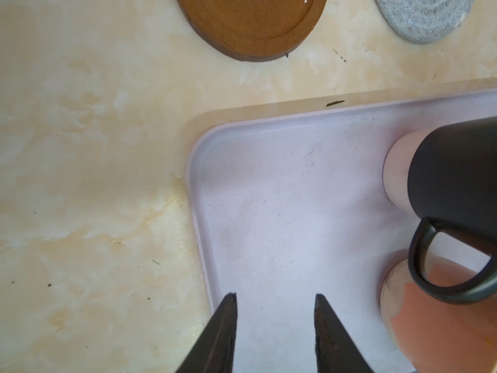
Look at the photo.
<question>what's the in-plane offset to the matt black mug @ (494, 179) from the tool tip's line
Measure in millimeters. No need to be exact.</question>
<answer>112 millimeters right, then 36 millimeters up.</answer>
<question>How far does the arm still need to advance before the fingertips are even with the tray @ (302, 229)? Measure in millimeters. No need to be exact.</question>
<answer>About 87 millimeters.</answer>
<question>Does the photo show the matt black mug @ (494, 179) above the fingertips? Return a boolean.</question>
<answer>True.</answer>
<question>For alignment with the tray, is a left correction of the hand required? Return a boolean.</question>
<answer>False</answer>
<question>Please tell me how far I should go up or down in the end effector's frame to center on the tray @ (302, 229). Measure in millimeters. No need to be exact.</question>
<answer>32 millimeters down.</answer>
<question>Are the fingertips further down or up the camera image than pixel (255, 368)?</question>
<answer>Up.</answer>
